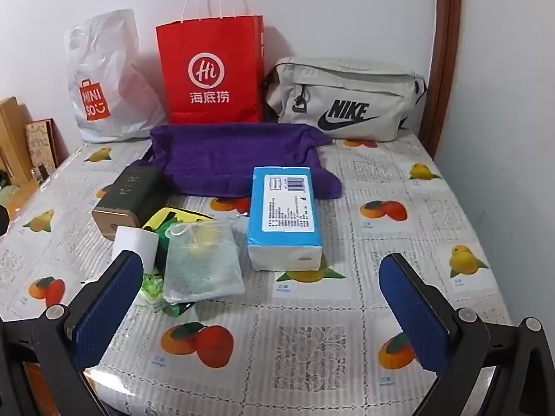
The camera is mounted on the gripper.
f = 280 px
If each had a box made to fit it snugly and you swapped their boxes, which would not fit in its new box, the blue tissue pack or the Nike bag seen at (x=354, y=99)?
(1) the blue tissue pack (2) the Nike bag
2
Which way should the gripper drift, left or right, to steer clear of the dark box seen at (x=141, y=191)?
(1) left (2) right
2
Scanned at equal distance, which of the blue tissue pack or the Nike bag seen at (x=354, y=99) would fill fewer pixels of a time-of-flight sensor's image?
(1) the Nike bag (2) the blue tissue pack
2
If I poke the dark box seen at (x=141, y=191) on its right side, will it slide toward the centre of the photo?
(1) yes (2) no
2
